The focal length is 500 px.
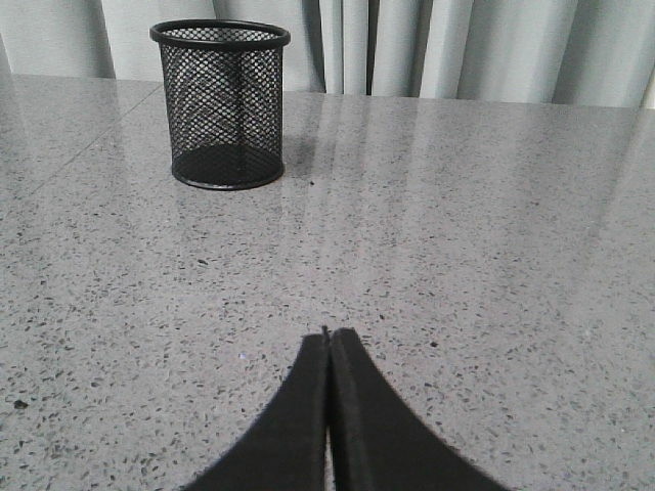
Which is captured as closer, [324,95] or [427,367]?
[427,367]

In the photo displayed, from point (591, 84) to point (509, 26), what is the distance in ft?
0.419

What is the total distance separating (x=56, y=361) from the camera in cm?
19.9

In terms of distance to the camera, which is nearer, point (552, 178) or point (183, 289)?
point (183, 289)

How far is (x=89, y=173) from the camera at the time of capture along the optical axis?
0.353 meters

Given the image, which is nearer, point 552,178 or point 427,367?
point 427,367

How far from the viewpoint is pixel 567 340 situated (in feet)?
0.745

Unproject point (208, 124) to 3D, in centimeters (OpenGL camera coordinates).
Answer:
(-8.0, 7.2, -32.6)

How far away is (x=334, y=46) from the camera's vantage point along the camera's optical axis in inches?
22.46

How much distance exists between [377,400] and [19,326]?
19.3cm

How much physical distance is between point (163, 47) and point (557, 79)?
0.503 m

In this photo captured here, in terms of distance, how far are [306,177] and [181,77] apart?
0.359 feet

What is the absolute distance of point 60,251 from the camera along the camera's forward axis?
267 millimetres

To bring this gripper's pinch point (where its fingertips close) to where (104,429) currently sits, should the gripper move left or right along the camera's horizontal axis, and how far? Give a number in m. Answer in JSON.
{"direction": "left", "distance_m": 0.078}

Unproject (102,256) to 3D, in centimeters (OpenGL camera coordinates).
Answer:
(-12.0, -1.1, -26.4)

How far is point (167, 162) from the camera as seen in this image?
0.378 meters

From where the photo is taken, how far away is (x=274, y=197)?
336 millimetres

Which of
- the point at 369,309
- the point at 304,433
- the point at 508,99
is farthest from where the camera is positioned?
the point at 508,99

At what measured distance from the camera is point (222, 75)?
306mm

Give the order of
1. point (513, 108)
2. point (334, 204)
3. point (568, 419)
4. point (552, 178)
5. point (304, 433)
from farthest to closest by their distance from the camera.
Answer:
point (513, 108) > point (552, 178) > point (334, 204) > point (568, 419) > point (304, 433)

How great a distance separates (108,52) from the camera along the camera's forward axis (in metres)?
0.592

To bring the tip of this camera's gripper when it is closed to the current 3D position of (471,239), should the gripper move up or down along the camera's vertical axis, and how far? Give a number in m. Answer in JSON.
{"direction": "up", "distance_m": 0.029}

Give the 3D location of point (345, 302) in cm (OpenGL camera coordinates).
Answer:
(0.7, -3.3, -24.2)

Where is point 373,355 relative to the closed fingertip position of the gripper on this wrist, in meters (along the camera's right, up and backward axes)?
(0.017, -0.019, -0.094)

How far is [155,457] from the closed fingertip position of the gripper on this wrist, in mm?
86

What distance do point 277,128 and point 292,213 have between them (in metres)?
0.071

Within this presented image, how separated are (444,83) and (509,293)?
39.6 centimetres
